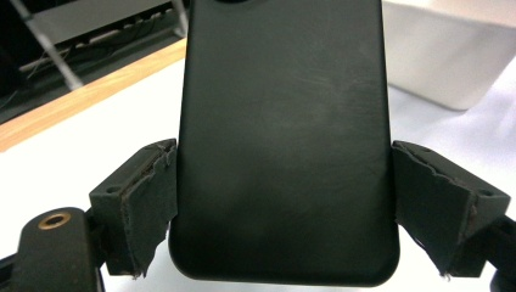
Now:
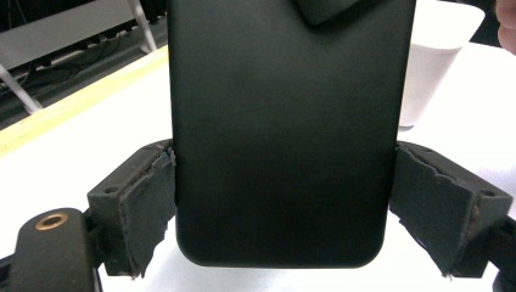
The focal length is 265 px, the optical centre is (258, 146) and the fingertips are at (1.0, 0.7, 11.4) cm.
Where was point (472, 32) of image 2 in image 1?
out of view
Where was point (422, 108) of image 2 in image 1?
[484, 91]
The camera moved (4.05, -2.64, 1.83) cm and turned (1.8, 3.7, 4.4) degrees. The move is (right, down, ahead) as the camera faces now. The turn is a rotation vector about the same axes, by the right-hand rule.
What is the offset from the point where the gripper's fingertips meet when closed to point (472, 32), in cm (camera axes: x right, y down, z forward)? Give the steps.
In image 1: out of view, so can't triangulate
Depth by eye ≈ 22.0 cm
Right of the camera ≈ 18.0 cm
Down from the camera ≈ -9.6 cm
From the fingertips = (right, down, depth) - fingertips = (18.0, -9.6, 22.0) - (1.0, 0.7, 11.4) = (17.0, -10.3, 10.6) cm
Is that point where the fingertips would close? no
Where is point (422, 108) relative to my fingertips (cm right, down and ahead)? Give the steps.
In image 1: (484, 91)
Lens distortion: small
With the camera's turn undone = (484, 91) rotated by (-1.8, -3.7, -4.4) degrees = (450, 87)
Shift in x = 450 - 422 = 28 px
Pixels from centre = 450 - 258 = 192 px
Depth = (focal length · move right - pixels from centre · move ahead) / shift = (265 · 4.05 - 192 · 1.83) / 28 = (1073.25 - 351.36) / 28 = 721.89 / 28 = 25.8 cm
Right of the camera ≈ 16.2 cm
Down from the camera ≈ -3.7 cm
From the fingertips = (right, down, depth) - fingertips = (16.2, -3.7, 25.8) - (1.0, 0.7, 11.4) = (15.2, -4.4, 14.4) cm
Is that point where the fingertips would close? no
